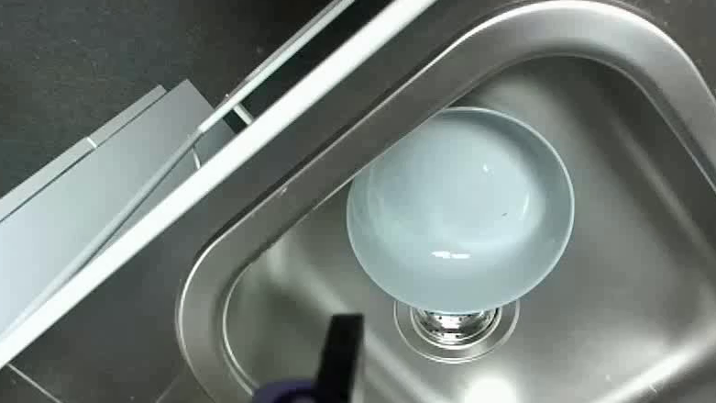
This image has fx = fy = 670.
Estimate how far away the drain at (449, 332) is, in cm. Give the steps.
True span ≈ 10.7 cm
Opposite edges: (401, 333), (510, 332)
Apparent span = √((510 - 401)² + (333 - 332)²) = 109 px
Depth = focal length × true span / apparent span = 670 × 10.7 / 109 = 65.8 cm
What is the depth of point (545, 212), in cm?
57.0
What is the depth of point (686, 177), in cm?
55.5
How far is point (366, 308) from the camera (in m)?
0.650
